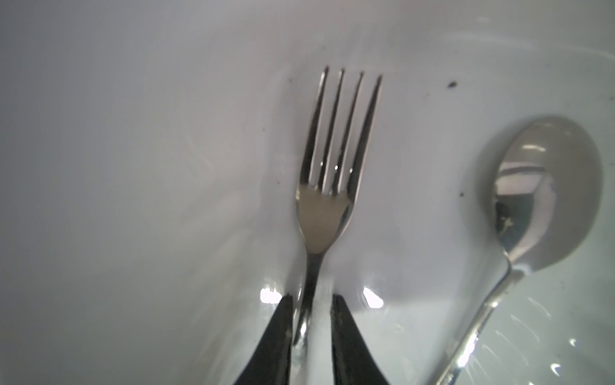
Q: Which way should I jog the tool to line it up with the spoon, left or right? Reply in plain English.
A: Right, judging by the image.
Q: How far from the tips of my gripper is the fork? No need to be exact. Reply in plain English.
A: I'd put it at 4cm.
